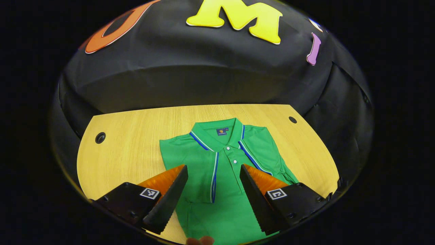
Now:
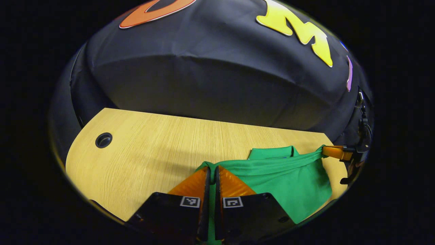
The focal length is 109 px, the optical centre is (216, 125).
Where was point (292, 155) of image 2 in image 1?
[233, 126]
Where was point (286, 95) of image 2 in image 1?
[223, 77]
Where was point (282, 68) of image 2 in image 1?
[213, 57]
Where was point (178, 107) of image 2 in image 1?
[144, 103]
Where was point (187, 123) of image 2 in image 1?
[151, 113]
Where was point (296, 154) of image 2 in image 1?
[238, 125]
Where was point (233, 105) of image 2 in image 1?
[180, 94]
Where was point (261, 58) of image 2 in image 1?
[191, 55]
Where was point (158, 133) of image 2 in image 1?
[134, 124]
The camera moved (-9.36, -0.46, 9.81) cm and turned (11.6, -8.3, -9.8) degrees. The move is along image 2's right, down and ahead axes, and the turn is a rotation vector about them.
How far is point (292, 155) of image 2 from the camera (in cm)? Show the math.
Same point in image 1: (233, 126)
Lens distortion: too large to triangulate
Depth by eye ~ 21.7 cm
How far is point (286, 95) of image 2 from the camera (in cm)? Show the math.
Same point in image 1: (223, 77)
Lens distortion: too large to triangulate
Depth by eye ~ 23.8 cm
